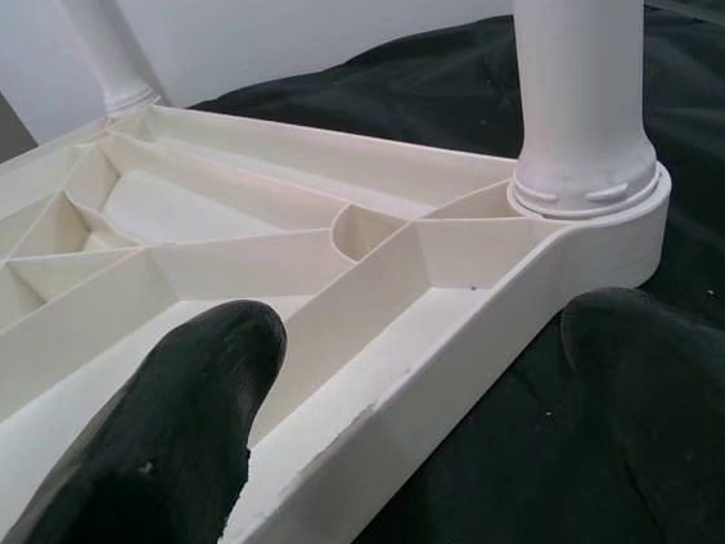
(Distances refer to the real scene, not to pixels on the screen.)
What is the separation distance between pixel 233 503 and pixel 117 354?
16.7 centimetres

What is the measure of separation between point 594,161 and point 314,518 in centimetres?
12.8

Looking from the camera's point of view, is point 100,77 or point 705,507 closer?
point 705,507

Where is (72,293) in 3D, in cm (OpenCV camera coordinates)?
(-12.3, 0.9, 22.6)

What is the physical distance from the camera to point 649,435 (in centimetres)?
7.6

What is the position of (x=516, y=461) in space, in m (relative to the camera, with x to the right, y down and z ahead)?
(0.044, 0.054, 0.147)

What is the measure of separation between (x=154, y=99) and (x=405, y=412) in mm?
446

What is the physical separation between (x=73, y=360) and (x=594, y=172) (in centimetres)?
21.6

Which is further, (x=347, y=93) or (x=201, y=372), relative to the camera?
(x=347, y=93)

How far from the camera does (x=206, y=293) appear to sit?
23.8 centimetres

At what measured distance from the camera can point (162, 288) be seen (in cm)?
24.3

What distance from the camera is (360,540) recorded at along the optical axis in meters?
0.14

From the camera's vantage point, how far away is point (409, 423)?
137 millimetres

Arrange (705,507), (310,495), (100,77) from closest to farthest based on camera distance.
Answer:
(705,507), (310,495), (100,77)

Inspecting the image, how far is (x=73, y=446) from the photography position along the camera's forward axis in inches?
2.45

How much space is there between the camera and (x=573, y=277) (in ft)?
0.56

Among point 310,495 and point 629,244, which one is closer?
point 310,495

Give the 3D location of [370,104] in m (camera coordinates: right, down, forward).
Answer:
(0.007, -0.145, 0.450)

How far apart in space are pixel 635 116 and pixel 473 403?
100 millimetres

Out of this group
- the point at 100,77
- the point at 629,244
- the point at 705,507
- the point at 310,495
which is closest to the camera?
the point at 705,507

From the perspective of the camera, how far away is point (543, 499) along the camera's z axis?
13.7 cm

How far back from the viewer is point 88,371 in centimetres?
22.3

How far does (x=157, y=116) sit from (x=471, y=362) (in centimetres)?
42.8
